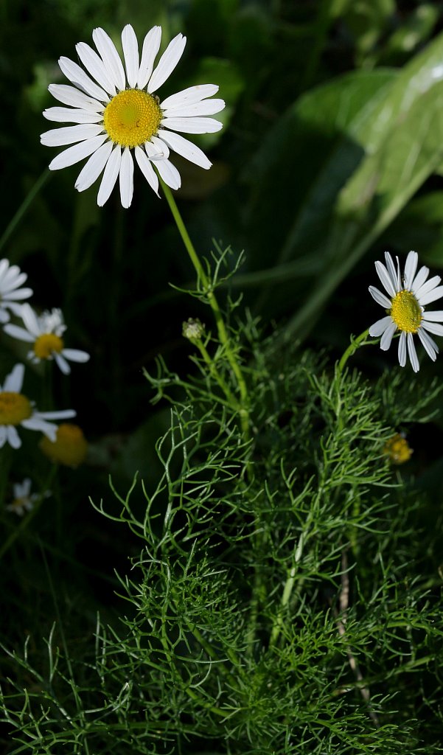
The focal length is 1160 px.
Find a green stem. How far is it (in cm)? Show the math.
Position in the image: (214, 310)
Opposite edges: (160, 179), (248, 437)
Apparent size = √((248 - 160)² + (437 - 179)²) = 273 px
Actual size ≈ 6.3 cm
Distance from the camera = focal length · actual size / apparent size = 1160 · 6.3 / 273 = 26.8 cm
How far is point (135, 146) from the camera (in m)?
0.247
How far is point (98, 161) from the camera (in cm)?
24.9
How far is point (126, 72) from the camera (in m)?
0.256
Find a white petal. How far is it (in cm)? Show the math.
Position in the image: (130, 54)
Opposite edges: (127, 23), (133, 88)
Apparent size = √((133 - 127)² + (88 - 23)²) = 65 px
Actual size ≈ 1.4 cm
Distance from the camera = focal length · actual size / apparent size = 1160 · 1.4 / 65 = 25.0 cm
